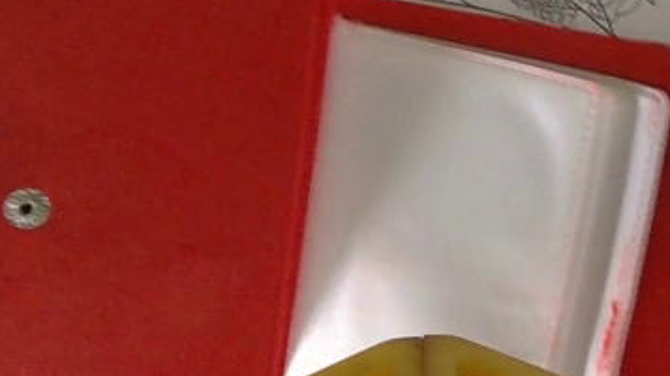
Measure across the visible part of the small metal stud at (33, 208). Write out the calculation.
Real size ~ 1.0 cm
Opposite edges: (4, 208), (51, 208)
Size in the image = 51 - 4 = 47 px
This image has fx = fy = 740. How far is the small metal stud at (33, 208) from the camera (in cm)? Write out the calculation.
Depth = focal length * real size / size in the image = 740 * 1.0 / 47 = 15.7 cm
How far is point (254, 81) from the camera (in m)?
0.156
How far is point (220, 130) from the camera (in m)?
0.157
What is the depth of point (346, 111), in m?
0.156
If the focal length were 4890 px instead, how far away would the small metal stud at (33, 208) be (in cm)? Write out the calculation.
Depth = focal length * real size / size in the image = 4890 * 1.0 / 47 = 104.0 cm
